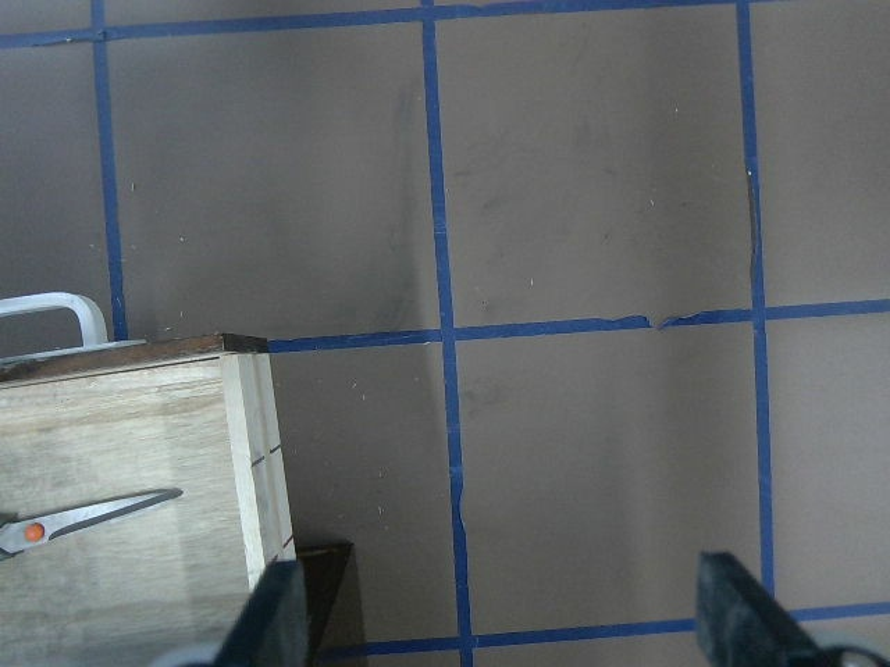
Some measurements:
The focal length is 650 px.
the scissors at (20, 535) separation from fingertips (mm) = 326
